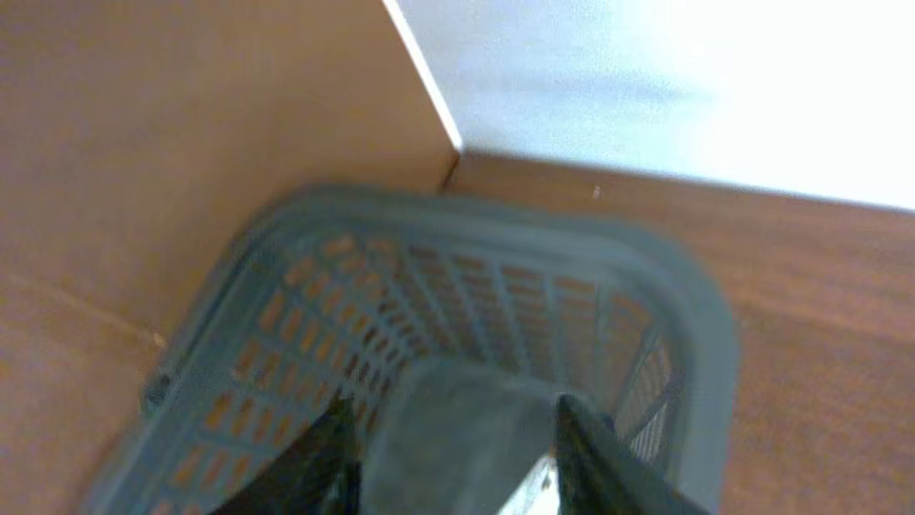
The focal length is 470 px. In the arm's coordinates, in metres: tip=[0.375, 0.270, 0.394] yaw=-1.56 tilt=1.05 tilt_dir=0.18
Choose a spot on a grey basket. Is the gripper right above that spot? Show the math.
Grey basket: pixel (373, 279)
Where the gripper would land: below the picture
Error right in the picture ≈ -0.135 m
Error up in the picture ≈ 0.173 m
Picture right, in the arm's axes = (cos(yaw), sin(yaw)) = (cos(-1.56), sin(-1.56)) = (0.011, -1.000)
Picture up, in the arm's axes = (-sin(yaw), cos(yaw)) = (1.000, 0.011)
Move = error right · picture right + error up · picture up = -0.135 · (0.011, -1.000) + 0.173 · (1.000, 0.011) = (0.172, 0.137) m
New position = tip + move = (0.375, 0.270) + (0.172, 0.137) = (0.547, 0.407) m
Length of the move = √(0.172² + 0.137²) = 0.220 m
Lined up (within 0.02 m)? 0.220 ≥ 0.02, so no
